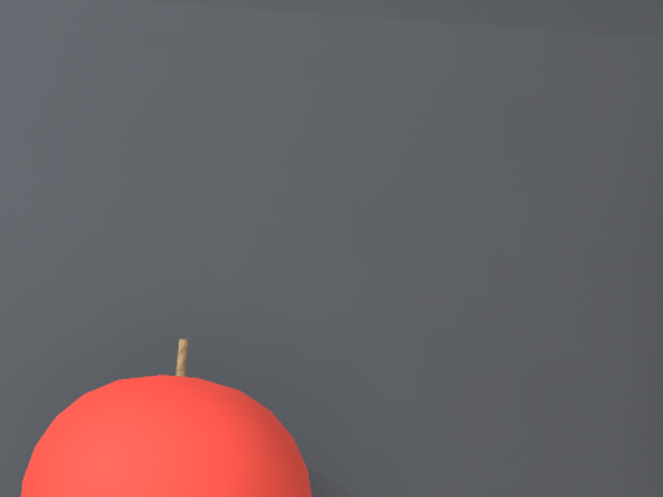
Q1. Work out whether point column 183, row 438 or point column 260, row 353 is the more distant one.
A1. point column 260, row 353

Q2. How far from the camera would you say point column 218, row 6 is? Give it in mm.
A2. 525mm

Q3. For this image, determine the depth of point column 225, row 222. Give it in mm.
A3. 517mm

Q4. Tell me the distance between point column 301, row 199 and point column 183, row 438. Give it in mm.
A4. 104mm

Q5. Point column 260, row 353 to point column 168, row 314, how far? Give it in mm.
A5. 29mm

Q6. From the camera, how far is point column 168, row 314? Give it in mm.
A6. 514mm

Q7. From the camera, how far is point column 301, row 199? Give it in mm.
A7. 517mm

